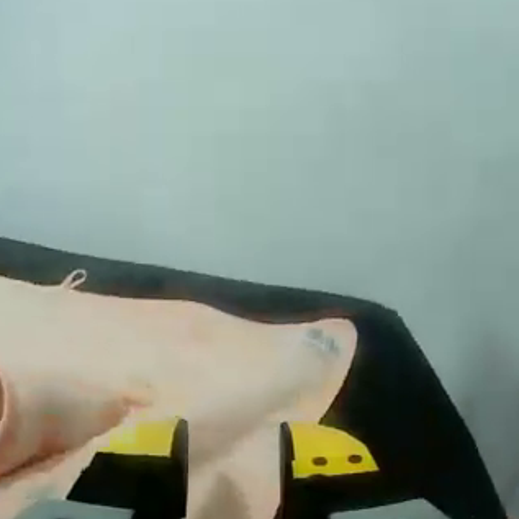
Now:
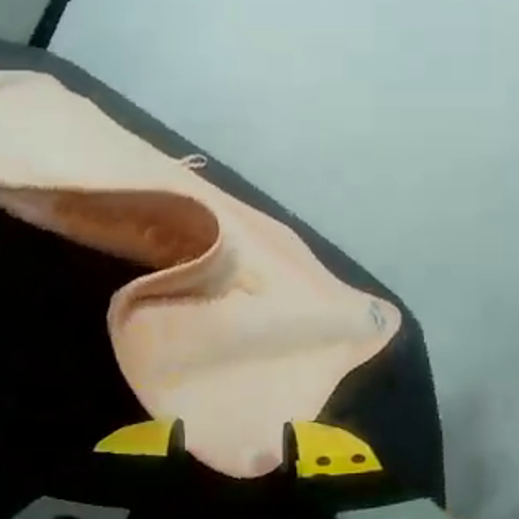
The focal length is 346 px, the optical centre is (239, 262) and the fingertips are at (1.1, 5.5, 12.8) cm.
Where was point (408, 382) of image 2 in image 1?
[394, 374]
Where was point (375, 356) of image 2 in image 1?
[339, 382]
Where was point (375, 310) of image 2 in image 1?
[316, 338]
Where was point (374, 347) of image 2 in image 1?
[336, 380]
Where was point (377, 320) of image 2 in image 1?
[320, 349]
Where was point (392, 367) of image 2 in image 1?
[367, 374]
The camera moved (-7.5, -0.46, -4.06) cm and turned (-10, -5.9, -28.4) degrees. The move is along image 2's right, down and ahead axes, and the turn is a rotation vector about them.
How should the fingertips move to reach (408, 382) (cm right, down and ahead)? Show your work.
Match in image 1: (394, 374)
Lens distortion: too large to triangulate
Estimated depth ~ 31.7 cm
Right of the camera ~ 17.8 cm
Down from the camera ~ 12.6 cm
Offset = (right, down, depth) - fingertips = (17.8, 12.6, 31.7) - (1.1, 5.5, 12.8) = (16.7, 7.1, 18.9) cm
Would the fingertips close on that exact spot? no
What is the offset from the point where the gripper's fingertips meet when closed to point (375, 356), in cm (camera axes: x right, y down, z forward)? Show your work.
Match in image 1: (339, 382)
Lens distortion: too large to triangulate
Estimated depth ~ 32.3 cm
Right of the camera ~ 13.8 cm
Down from the camera ~ 9.5 cm
Offset = (right, down, depth) - fingertips = (13.8, 9.5, 32.3) - (1.1, 5.5, 12.8) = (12.7, 4.0, 19.5) cm
Would the fingertips close on that exact spot? no
